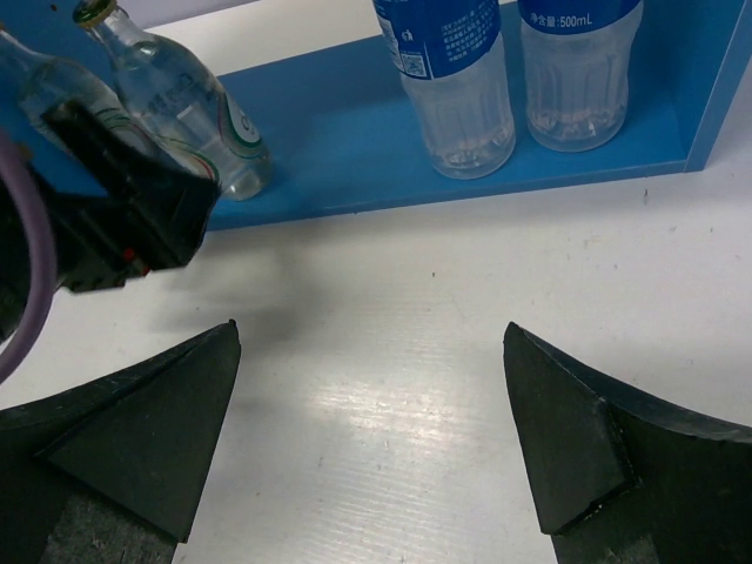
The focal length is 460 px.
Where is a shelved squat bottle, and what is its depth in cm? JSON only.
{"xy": [166, 87], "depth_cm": 30.6}
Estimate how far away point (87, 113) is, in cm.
22.6
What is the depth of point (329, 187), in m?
0.38
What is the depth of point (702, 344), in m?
0.25
